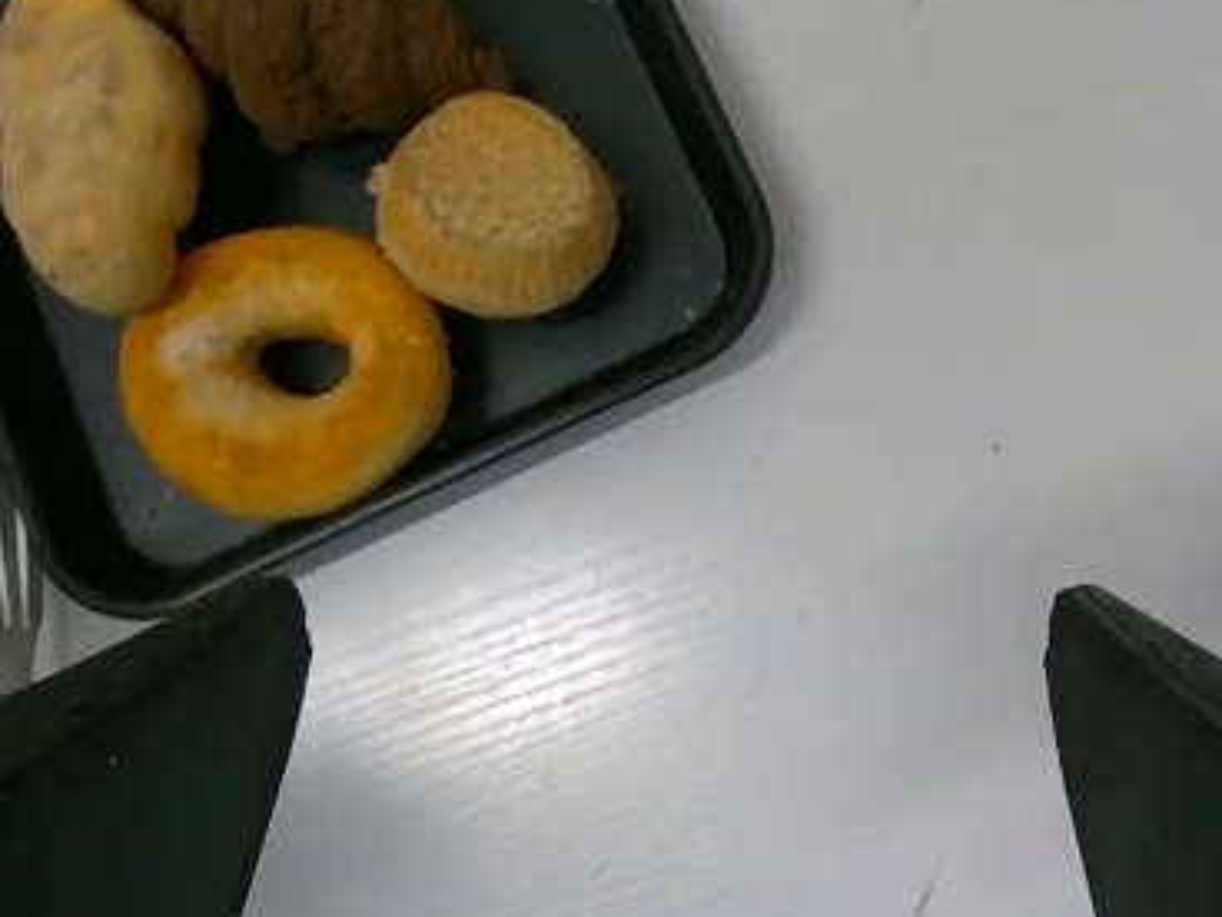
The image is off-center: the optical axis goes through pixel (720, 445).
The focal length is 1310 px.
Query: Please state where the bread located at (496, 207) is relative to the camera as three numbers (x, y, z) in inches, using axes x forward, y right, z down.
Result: (14.0, -2.4, -2.5)
